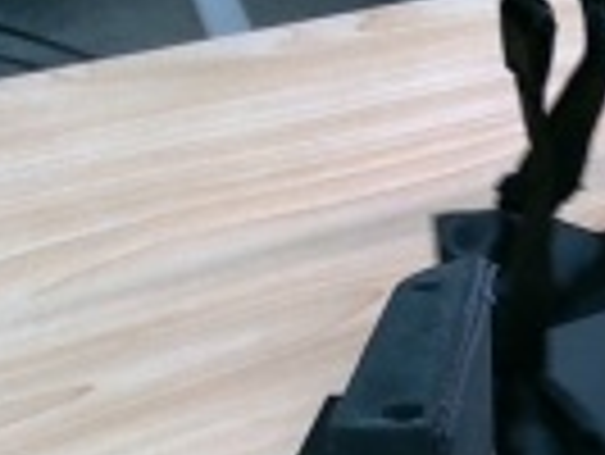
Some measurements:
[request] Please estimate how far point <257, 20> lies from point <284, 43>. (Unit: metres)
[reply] 1.197 m
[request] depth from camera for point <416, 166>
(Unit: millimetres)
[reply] 400 mm
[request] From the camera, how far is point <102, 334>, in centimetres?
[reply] 34.9 cm
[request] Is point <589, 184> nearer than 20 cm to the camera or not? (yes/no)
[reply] no
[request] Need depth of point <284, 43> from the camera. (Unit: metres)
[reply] 0.467 m
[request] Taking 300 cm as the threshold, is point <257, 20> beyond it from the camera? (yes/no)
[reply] no
